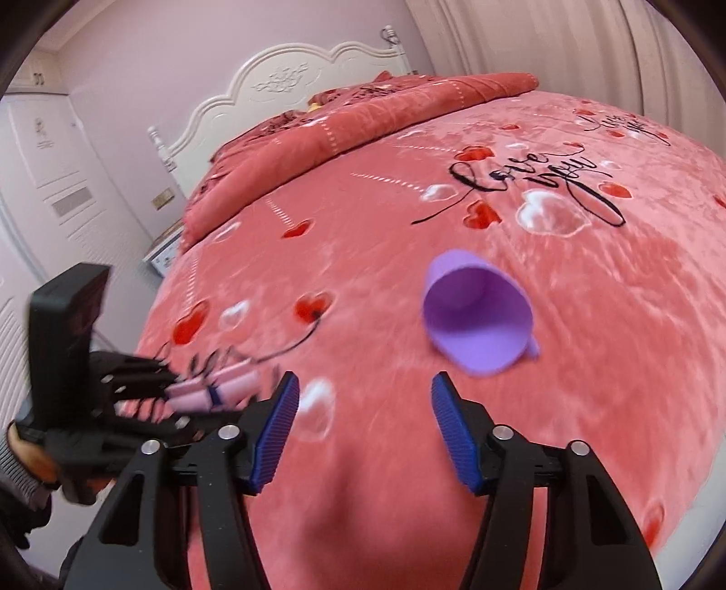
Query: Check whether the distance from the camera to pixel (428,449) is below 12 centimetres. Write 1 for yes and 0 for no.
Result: 0
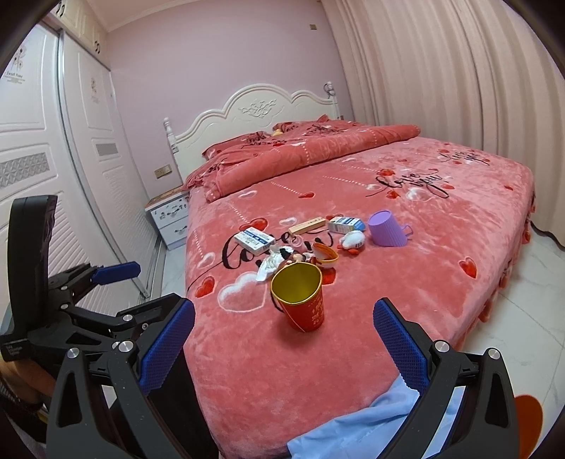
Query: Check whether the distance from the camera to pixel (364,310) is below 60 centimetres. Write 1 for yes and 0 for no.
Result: 1
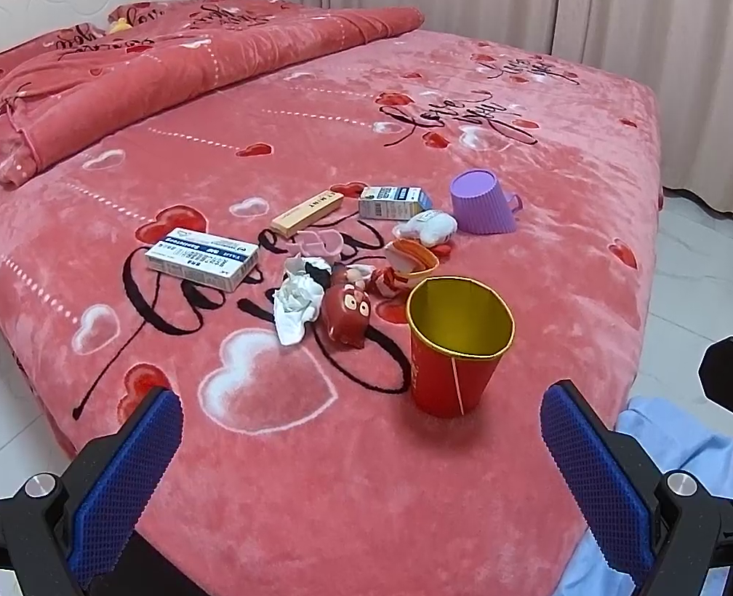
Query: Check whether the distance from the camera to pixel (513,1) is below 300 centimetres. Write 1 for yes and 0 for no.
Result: 1
